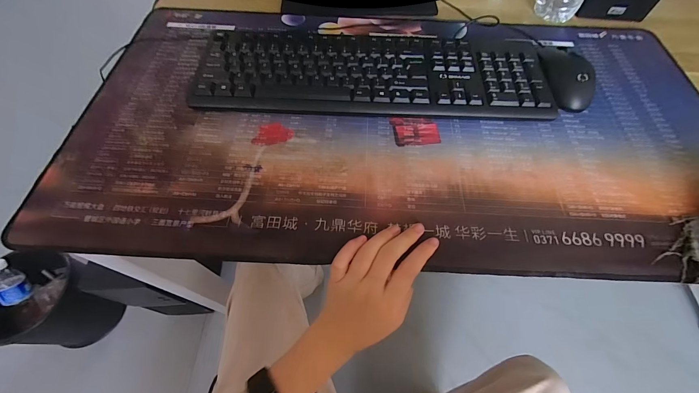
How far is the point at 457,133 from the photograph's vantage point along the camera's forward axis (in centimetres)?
36.0

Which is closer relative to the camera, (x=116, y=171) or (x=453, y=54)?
(x=116, y=171)

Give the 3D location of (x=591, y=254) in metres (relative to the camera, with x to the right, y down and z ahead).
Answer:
(0.232, 0.055, 0.290)

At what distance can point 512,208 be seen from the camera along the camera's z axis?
1.025 ft

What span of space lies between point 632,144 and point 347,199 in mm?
345

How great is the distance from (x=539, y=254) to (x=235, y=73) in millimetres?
394

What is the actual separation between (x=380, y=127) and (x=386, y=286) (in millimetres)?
186

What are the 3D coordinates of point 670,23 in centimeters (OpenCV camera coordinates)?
(54.9, -29.6, 51.6)

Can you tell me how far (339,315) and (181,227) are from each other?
0.173 metres

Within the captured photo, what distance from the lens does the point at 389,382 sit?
85.2cm

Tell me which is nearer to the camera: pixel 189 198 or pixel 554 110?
pixel 189 198

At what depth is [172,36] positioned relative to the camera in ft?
1.447

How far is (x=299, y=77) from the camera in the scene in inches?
14.62

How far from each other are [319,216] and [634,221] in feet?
1.042

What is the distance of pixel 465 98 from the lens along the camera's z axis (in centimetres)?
36.3

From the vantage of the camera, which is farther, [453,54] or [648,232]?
[453,54]

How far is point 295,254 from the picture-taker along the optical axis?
0.926 ft

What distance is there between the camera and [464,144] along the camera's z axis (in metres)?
0.351

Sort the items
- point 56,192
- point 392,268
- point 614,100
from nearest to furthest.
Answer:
point 392,268
point 56,192
point 614,100

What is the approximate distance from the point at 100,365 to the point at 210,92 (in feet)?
3.280

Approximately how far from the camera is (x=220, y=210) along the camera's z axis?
0.992ft

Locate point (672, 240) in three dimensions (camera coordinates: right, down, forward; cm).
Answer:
(31.6, 4.3, 29.6)

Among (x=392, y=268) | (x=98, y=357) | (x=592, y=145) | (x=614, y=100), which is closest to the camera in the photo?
(x=392, y=268)
